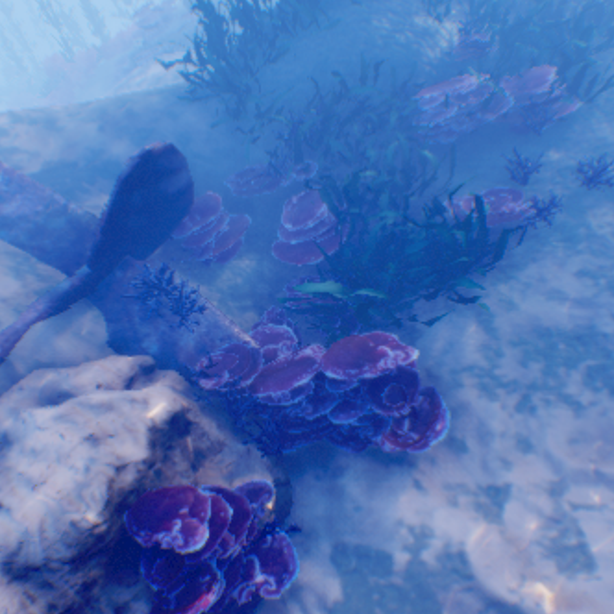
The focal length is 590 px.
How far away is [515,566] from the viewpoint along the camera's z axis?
18.7ft

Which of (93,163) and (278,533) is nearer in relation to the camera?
(278,533)

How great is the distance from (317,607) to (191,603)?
1.52 m

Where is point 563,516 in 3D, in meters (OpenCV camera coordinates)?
(2.51, 2.07, 5.94)

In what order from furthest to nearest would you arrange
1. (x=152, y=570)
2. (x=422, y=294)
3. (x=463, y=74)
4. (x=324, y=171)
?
(x=463, y=74) → (x=324, y=171) → (x=422, y=294) → (x=152, y=570)

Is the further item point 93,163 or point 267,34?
point 267,34

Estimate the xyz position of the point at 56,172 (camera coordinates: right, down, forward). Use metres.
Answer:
(-4.34, -2.31, 10.03)

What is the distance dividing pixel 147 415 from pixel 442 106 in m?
6.95

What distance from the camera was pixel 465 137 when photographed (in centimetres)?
1000

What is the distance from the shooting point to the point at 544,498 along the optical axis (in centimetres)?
615

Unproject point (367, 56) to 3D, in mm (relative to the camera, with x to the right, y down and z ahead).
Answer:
(1033, -4418, 10534)

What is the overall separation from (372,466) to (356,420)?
0.58 metres

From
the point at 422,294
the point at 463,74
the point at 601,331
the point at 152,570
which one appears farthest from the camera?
the point at 463,74

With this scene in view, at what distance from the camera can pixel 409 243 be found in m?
8.41

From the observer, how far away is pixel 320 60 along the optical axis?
416 inches

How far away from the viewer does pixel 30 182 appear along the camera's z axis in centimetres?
832

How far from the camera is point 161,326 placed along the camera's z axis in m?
7.43

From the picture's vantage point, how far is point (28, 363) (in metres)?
6.77

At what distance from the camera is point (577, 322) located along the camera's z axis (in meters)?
7.29

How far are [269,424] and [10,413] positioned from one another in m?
2.80

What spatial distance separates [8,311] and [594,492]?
22.1 ft

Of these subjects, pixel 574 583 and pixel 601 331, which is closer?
pixel 574 583

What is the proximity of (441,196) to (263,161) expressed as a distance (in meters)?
3.13
